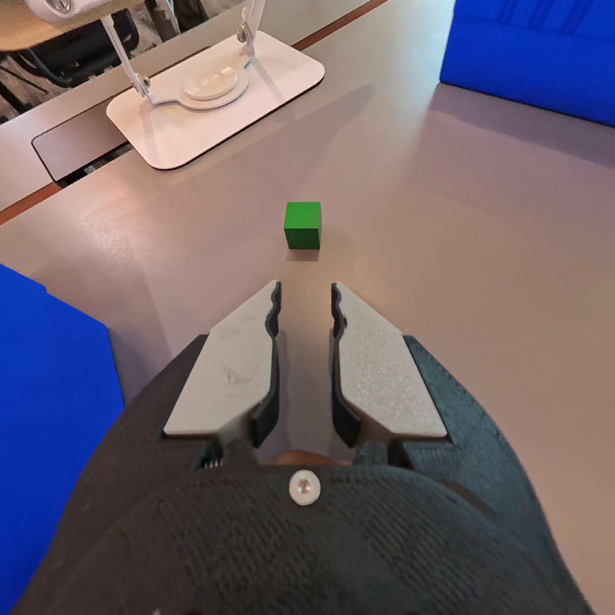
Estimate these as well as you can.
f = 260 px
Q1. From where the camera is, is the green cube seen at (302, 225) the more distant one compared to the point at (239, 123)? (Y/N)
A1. N.

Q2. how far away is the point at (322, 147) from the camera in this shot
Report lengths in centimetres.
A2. Approx. 25.0 centimetres.

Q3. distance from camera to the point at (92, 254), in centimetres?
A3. Approx. 22.5 centimetres.

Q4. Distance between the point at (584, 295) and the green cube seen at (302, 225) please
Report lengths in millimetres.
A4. Approx. 193 millimetres.

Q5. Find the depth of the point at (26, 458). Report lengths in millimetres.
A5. Approx. 97 millimetres.

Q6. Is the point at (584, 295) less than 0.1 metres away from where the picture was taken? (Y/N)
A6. N.

